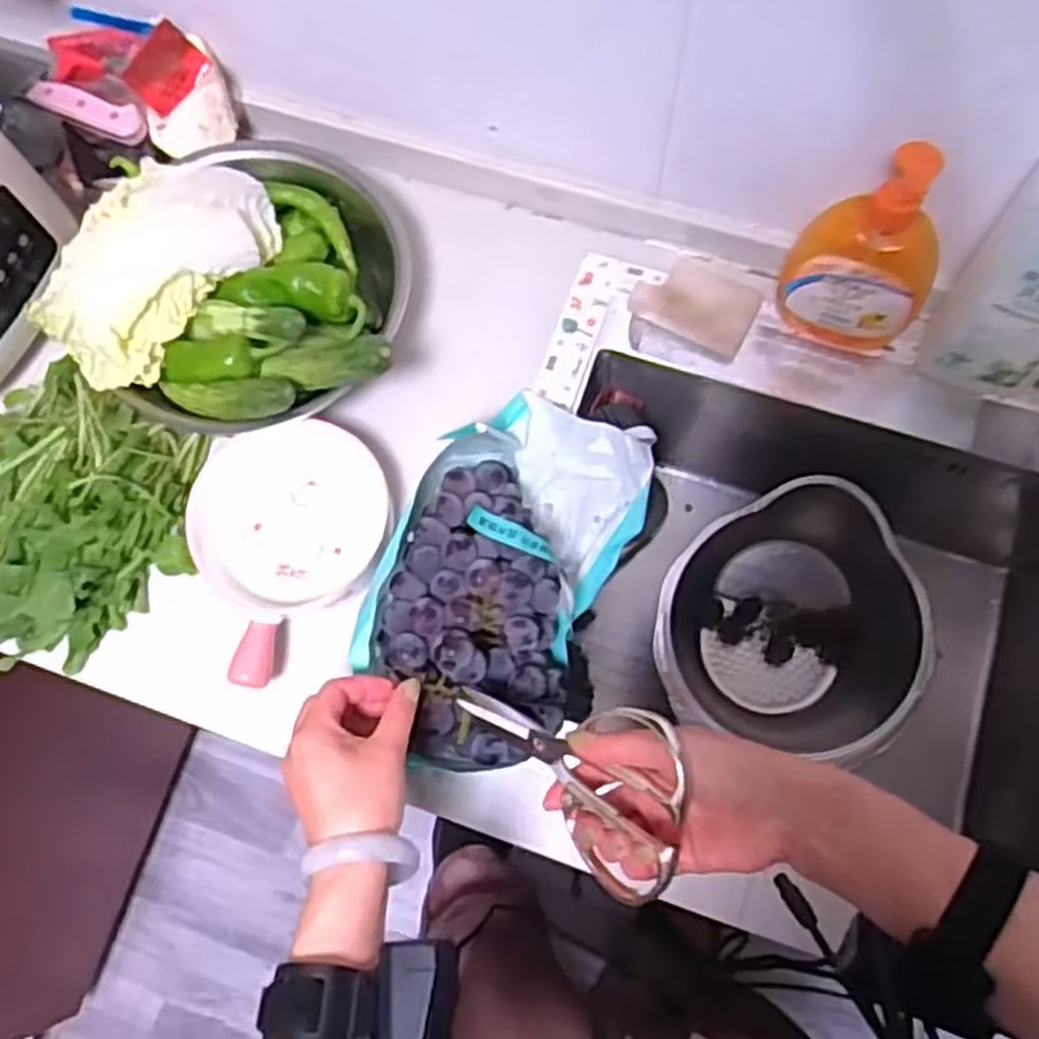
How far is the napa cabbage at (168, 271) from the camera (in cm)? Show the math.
Edge pixels: (261, 183), (81, 374)
Actual span ≈ 20.0 cm
Span in pixels = √((261 - 81)² + (374 - 183)²) = 262 px
Focal length ≈ 870 px
Depth = focal length × actual span / span in pixels = 870 × 20.0 / 262 = 66.4 cm
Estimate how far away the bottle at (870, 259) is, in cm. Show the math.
Edge pixels: (925, 141), (823, 344)
Actual span ≈ 17.2 cm
Span in pixels = √((925 - 823)² + (344 - 141)²) = 227 px
Depth = focal length × actual span / span in pixels = 870 × 17.2 / 227 = 65.9 cm
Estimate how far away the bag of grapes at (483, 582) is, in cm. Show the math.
Edge pixels: (548, 401), (437, 767)
Actual span ≈ 27.6 cm
Span in pixels = √((548 - 437)² + (767 - 401)²) = 382 px
Depth = focal length × actual span / span in pixels = 870 × 27.6 / 382 = 62.9 cm
